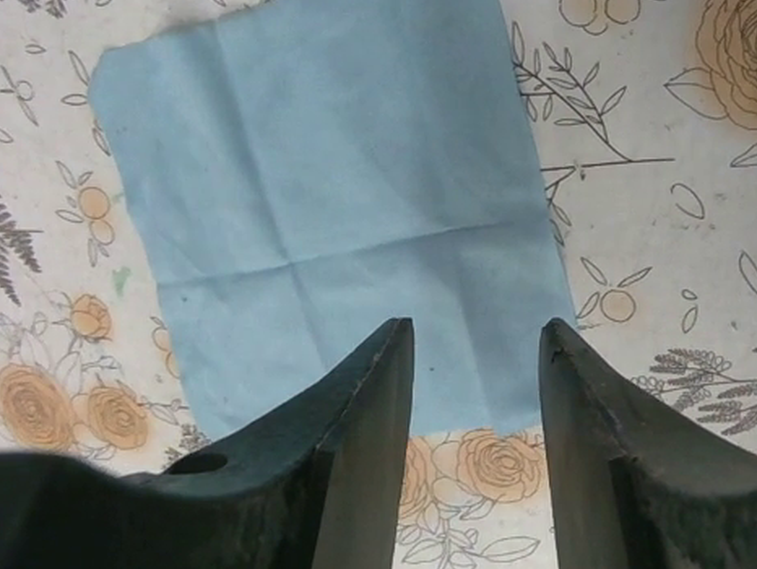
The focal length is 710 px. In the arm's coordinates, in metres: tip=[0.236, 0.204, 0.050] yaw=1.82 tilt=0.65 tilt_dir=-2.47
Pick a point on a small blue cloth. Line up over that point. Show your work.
Small blue cloth: at (315, 122)
Where the gripper would land: (527, 268)
Error right in the image ≈ -0.061 m
Error up in the image ≈ 0.038 m
Image right, in the arm's axes = (cos(yaw), sin(yaw)) = (cos(1.82), sin(1.82)) = (-0.247, 0.969)
Image up, in the arm's axes = (-sin(yaw), cos(yaw)) = (-0.969, -0.247)
Move = error right · image right + error up · image up = -0.061 · (-0.247, 0.969) + 0.038 · (-0.969, -0.247) = (-0.022, -0.068) m
Target = tip + move = (0.236, 0.204) + (-0.022, -0.068) = (0.214, 0.136) m
Distance to move = √((-0.022)² + (-0.068)²) = 0.071 m
Lined up before the move (within 0.02 m)? 0.071 ≥ 0.02, so no
